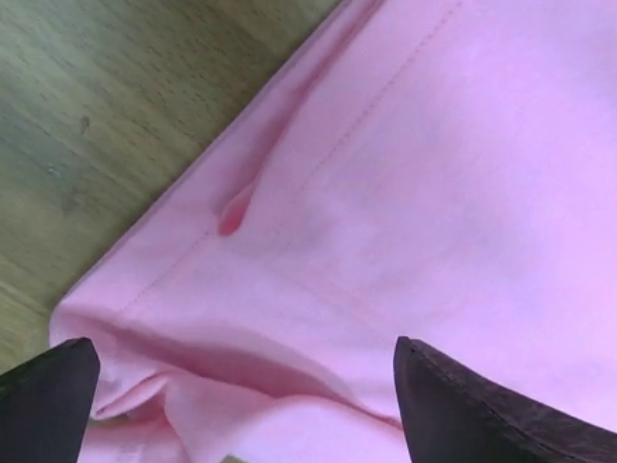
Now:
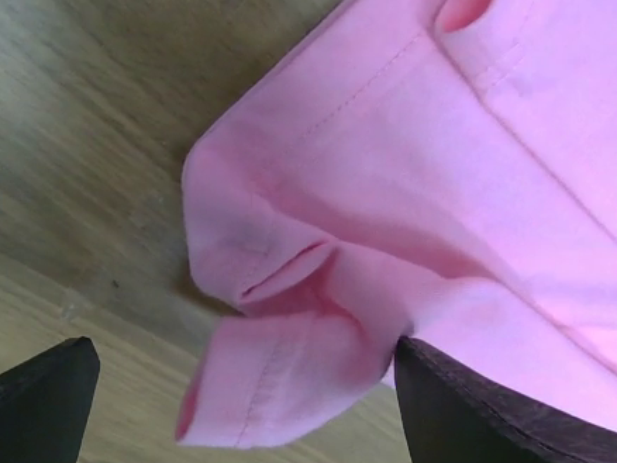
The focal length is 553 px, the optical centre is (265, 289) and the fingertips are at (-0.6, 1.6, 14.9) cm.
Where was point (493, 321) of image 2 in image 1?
[313, 430]
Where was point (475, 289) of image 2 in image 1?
[296, 405]
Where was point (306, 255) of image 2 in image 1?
[146, 384]
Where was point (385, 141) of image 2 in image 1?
[206, 293]
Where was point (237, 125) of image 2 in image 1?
[90, 287]
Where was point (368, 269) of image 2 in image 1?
[197, 394]
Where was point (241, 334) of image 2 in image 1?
[97, 441]
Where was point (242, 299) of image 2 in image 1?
[97, 416]
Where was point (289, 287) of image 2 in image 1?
[132, 408]
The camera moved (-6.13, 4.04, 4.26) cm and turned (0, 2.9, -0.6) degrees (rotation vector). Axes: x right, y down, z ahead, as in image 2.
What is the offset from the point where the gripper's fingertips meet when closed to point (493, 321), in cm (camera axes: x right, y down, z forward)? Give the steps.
Same point in image 1: (313, 430)
Lens distortion: small
Without the rotation = (313, 430) rotated by (0, -2.9, 0.6) degrees = (283, 430)
Disparity in x = 283 − 493 = -210 px
Pixels from centre = 283 − 265 = 18 px
Depth = (focal length × move right − pixels from centre × move ahead) / disparity = (553 × (-6.13) − 18 × 4.26) / (-210) = (-3389.89 − 76.68) / (-210) = -3466.57 / (-210) = 16.5 cm
Right of the camera = (x − centre x) × depth / focal length = (493 − 265) × 16.5 / 553 = 6.8 cm
Down from the camera = (y − centre y) × depth / focal length = (321 − 289) × 16.5 / 553 = 1.0 cm
Offset = (right, down, depth) − fingertips = (6.8, 1.0, 16.5) − (-0.6, 1.6, 14.9) = (7.4, -0.6, 1.6) cm
Between the fingers? no
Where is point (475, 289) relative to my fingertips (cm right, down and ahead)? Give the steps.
Same point in image 1: (296, 405)
Lens distortion: small
Without the rotation = (296, 405) rotated by (0, -2.9, 0.6) degrees = (267, 405)
Disparity in x = 267 − 475 = -208 px
Pixels from centre = 267 − 265 = 2 px
Depth = (focal length × move right − pixels from centre × move ahead) / disparity = (553 × (-6.13) − 2 × 4.26) / (-208) = (-3389.89 − 8.52) / (-208) = -3398.41 / (-208) = 16.3 cm
Right of the camera = (x − centre x) × depth / focal length = (475 − 265) × 16.3 / 553 = 6.2 cm
Down from the camera = (y − centre y) × depth / focal length = (289 − 289) × 16.3 / 553 = 0.0 cm
Offset = (right, down, depth) − fingertips = (6.2, 0.0, 16.3) − (-0.6, 1.6, 14.9) = (6.8, -1.6, 1.4) cm
Between the fingers? no
